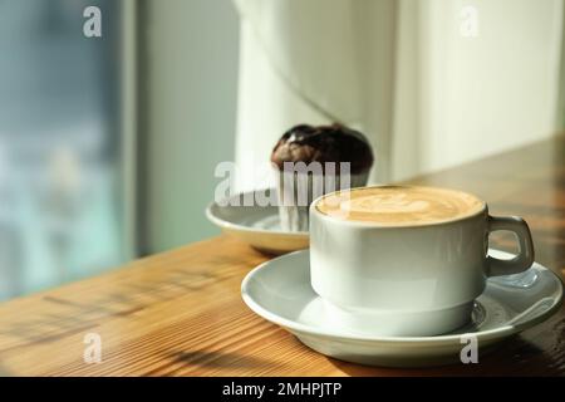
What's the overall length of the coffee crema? 87 millimeters
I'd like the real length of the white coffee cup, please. 108 millimeters
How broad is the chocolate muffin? 70 millimeters
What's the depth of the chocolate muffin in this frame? 805 millimeters
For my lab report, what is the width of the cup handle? 24 millimeters
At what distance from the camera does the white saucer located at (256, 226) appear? 851 millimeters
